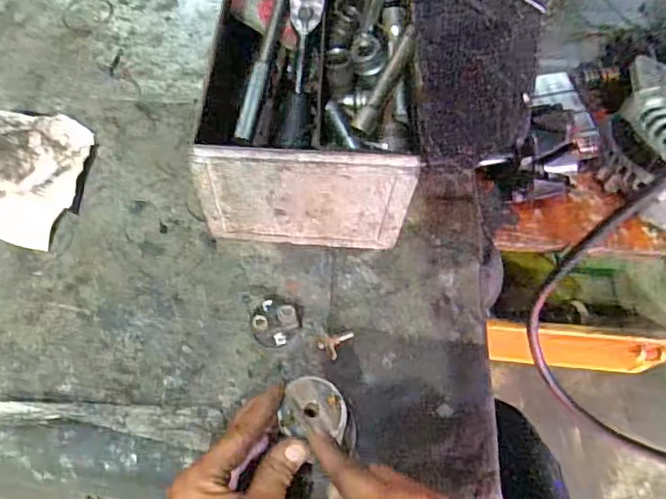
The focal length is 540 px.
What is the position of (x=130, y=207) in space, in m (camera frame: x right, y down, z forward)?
(-0.222, -0.046, 0.564)

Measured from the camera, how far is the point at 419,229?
567mm

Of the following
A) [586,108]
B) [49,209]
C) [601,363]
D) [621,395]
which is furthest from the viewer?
[621,395]

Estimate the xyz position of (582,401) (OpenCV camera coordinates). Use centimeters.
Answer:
(46.8, 28.9, 110.3)

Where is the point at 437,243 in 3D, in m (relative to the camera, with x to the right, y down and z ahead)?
(0.103, -0.006, 0.560)

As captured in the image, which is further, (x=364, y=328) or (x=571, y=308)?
(x=571, y=308)

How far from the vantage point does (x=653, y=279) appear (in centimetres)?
102.0

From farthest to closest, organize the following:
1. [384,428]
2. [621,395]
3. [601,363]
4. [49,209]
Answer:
[621,395]
[601,363]
[49,209]
[384,428]

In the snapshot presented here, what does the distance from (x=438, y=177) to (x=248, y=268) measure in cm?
22.7

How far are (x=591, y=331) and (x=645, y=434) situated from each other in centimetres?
27.1

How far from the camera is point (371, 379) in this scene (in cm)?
49.2

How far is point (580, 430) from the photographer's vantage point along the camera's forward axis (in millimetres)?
1041

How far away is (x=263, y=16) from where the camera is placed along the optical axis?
0.57 metres

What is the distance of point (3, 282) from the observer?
0.52m

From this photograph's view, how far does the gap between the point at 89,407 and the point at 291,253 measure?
0.779 feet

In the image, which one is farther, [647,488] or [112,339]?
[647,488]

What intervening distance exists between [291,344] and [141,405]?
0.14 meters

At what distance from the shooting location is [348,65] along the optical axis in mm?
505

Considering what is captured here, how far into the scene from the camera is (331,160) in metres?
0.43

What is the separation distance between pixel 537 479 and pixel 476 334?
138 mm

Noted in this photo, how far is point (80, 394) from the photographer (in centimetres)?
47.1

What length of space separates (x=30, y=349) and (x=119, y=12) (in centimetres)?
47.7

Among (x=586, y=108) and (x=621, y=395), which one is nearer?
(x=586, y=108)
